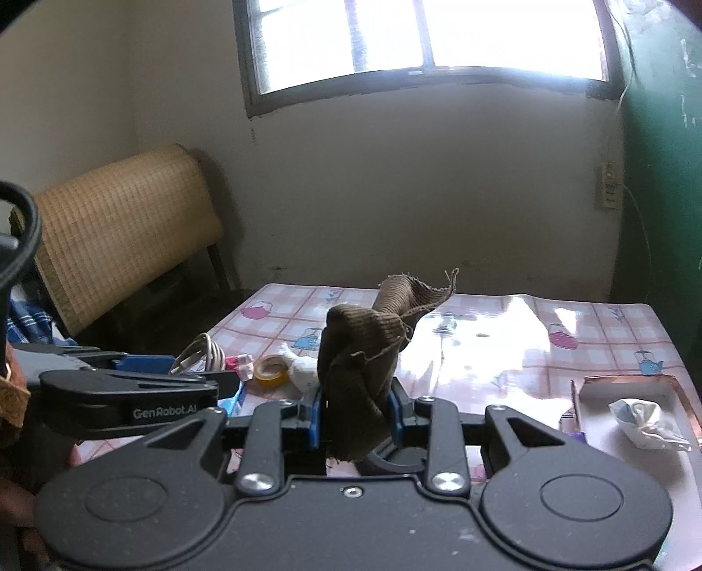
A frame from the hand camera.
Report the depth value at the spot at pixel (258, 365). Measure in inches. 20.1
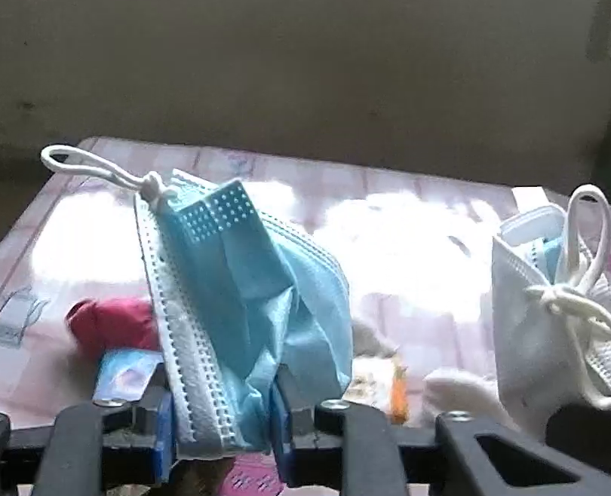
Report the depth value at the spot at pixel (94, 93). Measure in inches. 47.4
